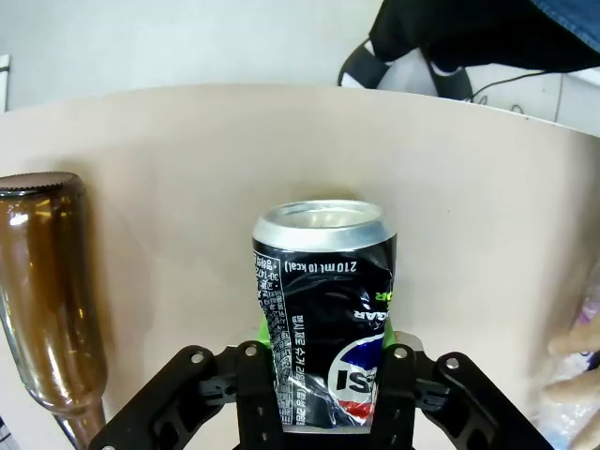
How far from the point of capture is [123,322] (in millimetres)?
155

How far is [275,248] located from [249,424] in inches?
2.03

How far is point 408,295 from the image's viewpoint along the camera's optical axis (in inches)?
6.02

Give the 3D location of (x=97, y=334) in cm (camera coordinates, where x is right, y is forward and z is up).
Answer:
(-10.6, 14.4, -4.7)

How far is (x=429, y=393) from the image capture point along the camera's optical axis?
3.93 inches

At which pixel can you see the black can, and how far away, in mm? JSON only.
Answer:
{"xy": [323, 310], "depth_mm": 104}

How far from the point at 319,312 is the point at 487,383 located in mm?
60

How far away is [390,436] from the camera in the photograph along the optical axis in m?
0.075

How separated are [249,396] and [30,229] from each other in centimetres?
10.9

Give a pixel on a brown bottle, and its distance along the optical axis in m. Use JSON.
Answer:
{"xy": [43, 300], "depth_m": 0.115}

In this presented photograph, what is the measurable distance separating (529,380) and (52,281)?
0.267m

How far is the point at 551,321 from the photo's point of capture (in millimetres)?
160

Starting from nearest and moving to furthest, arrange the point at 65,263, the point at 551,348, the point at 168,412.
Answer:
the point at 168,412, the point at 65,263, the point at 551,348

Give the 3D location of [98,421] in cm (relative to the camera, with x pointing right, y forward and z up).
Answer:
(-11.8, 14.8, -10.2)

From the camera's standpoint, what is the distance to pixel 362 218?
112 mm

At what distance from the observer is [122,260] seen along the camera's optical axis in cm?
14.5

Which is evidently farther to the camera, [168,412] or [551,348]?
[551,348]

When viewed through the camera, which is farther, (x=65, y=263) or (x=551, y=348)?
(x=551, y=348)

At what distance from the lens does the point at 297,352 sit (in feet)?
0.361
